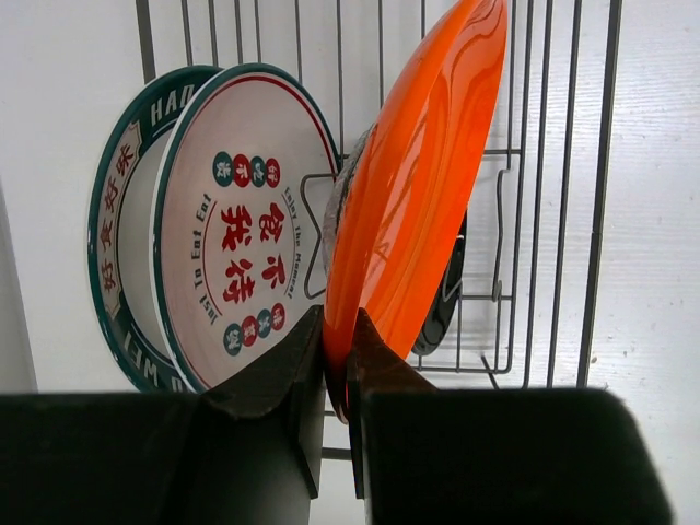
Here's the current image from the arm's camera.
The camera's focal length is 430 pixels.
Q1. Find the distance between point x=575, y=277 and the camera. Answer in centimeters.
A1. 33.8 cm

Q2. Find the distance between point x=529, y=140 and the camera. Answer in centimeters.
A2. 32.2 cm

Q3. Find the distance between point x=225, y=130 and the camera. Answer in centimeters.
A3. 22.2 cm

Q4. Find the distance between point x=619, y=210 and the camera. Answer in centimeters.
A4. 32.4 cm

Q5. Find the distance between point x=39, y=168 and the camera. Answer in centimeters.
A5. 38.3 cm

Q6. Find the distance between point x=95, y=281 and the camera. Answer in centimeters.
A6. 17.3 cm

Q7. camera to point x=545, y=272 distance pls
Answer in centimeters.
A7. 34.1 cm

